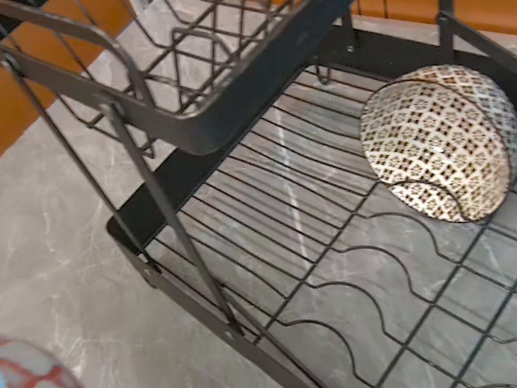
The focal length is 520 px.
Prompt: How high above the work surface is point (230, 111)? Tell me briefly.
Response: It's 24 cm up.

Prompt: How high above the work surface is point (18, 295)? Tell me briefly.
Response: It's 0 cm up.

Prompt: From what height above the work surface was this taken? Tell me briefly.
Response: It's 36 cm up.

